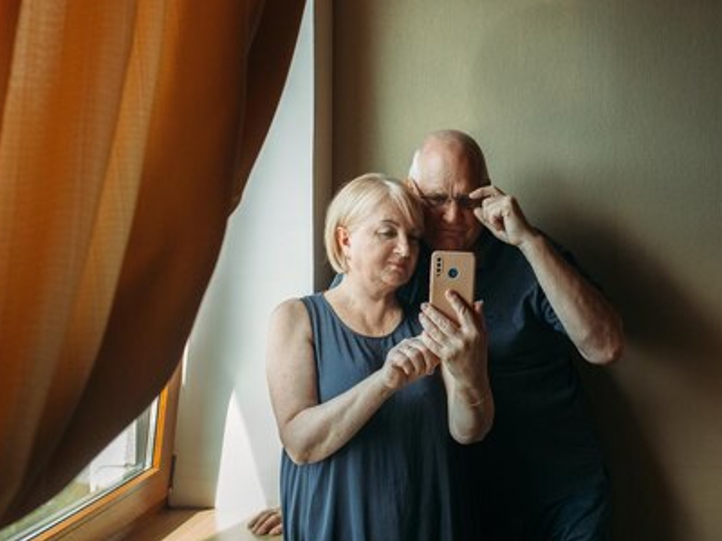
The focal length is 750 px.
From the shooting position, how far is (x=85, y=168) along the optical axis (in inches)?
26.6

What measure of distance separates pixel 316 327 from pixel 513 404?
0.53 metres

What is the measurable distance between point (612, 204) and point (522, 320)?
1.55 ft

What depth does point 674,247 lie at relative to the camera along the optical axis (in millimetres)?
1897

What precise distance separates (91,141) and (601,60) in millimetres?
1560

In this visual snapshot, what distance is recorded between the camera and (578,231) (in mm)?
1937

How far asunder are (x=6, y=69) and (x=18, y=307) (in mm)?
198

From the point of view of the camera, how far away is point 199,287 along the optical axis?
0.87 meters

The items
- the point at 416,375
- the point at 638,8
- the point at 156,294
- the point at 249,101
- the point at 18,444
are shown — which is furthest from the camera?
the point at 638,8

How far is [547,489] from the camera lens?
173cm

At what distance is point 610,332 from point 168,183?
1123 mm

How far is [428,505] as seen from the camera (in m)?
1.40

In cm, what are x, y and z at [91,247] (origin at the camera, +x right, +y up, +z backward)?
(-25, 2, -74)

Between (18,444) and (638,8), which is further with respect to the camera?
(638,8)

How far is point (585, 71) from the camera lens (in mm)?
1910

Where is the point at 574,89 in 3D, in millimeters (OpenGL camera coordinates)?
(559, 474, -1918)

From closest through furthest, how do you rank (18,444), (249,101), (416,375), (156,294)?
(18,444), (156,294), (249,101), (416,375)

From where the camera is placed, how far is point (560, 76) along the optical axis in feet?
6.31

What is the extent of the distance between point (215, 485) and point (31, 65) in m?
1.46

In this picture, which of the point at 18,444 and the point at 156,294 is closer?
the point at 18,444

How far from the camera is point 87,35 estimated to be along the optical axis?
696mm

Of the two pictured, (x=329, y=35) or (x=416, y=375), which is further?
(x=329, y=35)

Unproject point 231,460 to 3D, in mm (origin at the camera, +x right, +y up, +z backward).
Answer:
(-315, -469, -1913)
